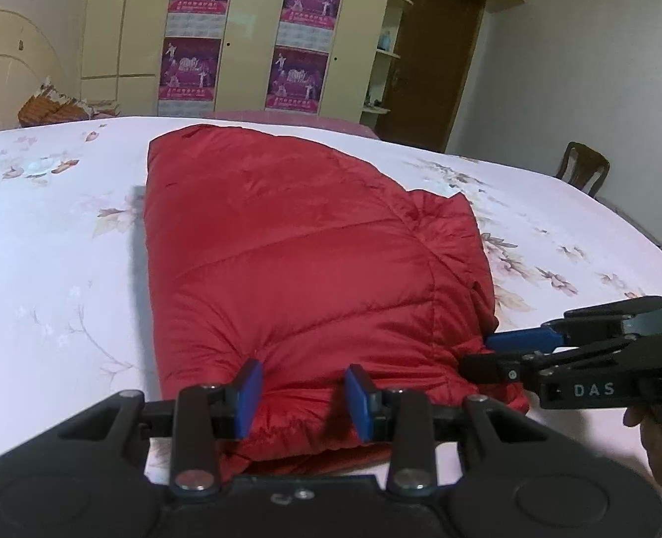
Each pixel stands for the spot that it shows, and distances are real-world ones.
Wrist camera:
Input: Let me check the distance from point (618, 314) to point (494, 152). Answer in a sentence.
Output: The straight-line distance between point (618, 314) and point (494, 152) is 331.4 cm.
Input: Depth check: which is nearer the camera, point (42, 105) or point (494, 152)? Answer in a sentence.
Output: Looking at point (42, 105) and point (494, 152), what sits nearer the lens is point (42, 105).
Input: Find the depth of point (618, 314). Answer in a sentence.
Output: Looking through the camera, point (618, 314) is about 20.2 cm away.
